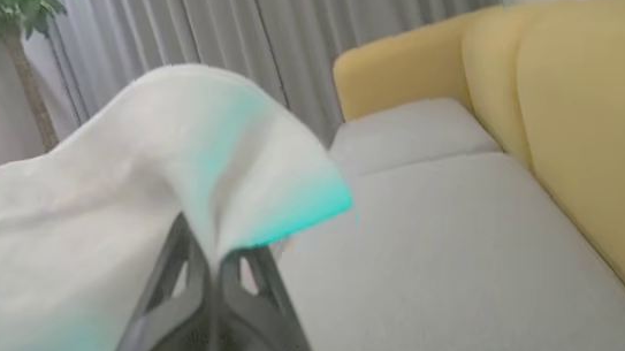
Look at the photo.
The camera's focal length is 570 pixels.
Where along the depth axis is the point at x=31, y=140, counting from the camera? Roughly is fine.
3.5 m from the camera.

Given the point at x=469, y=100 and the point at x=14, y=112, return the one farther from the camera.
The point at x=14, y=112, I'd say.

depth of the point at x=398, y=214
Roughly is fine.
Depth: 1.3 m.

